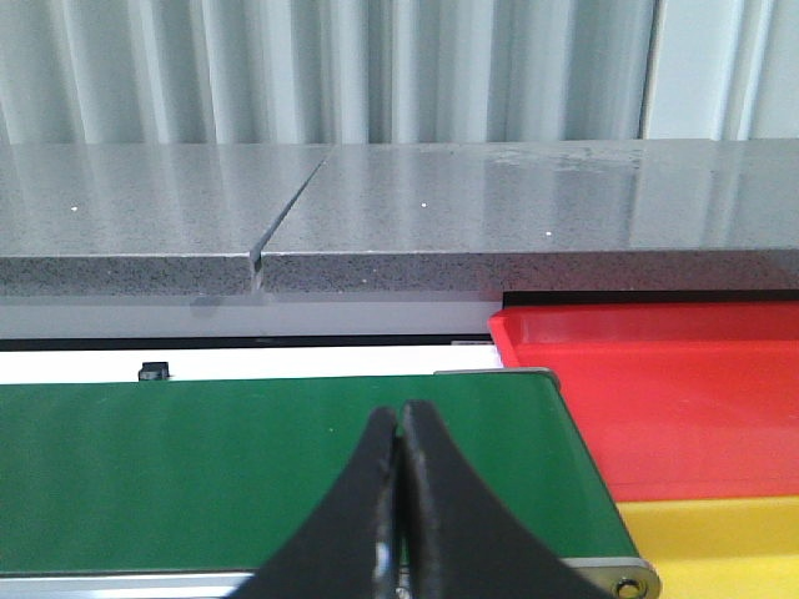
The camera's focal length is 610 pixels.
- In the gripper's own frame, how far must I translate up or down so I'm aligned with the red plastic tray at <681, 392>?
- 0.175 m down
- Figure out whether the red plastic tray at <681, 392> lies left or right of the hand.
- Right
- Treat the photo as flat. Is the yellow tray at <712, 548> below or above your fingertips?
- Below
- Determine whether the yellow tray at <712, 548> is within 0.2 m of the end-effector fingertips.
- No
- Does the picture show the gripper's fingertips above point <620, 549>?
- Yes
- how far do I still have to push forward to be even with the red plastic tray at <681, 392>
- 0.319 m
